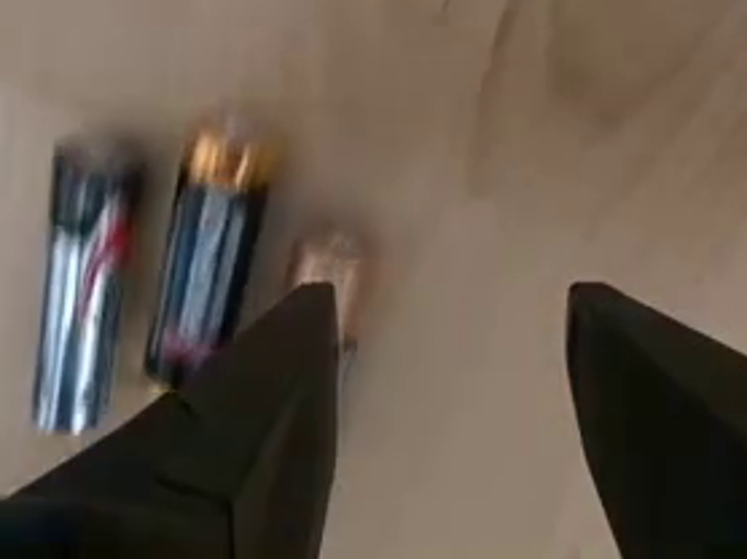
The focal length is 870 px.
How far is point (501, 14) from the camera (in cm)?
12.8
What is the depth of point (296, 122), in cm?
13.6
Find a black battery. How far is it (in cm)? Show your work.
Position in the image: (232, 151)
Edges: (166, 243), (250, 262)
Span in pixels = √((250 - 166)² + (262 - 243)²) = 86 px
True span ≈ 1.3 cm
Depth = focal length · true span / span in pixels = 870 · 1.3 / 86 = 13.2 cm
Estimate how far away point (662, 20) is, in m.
0.126
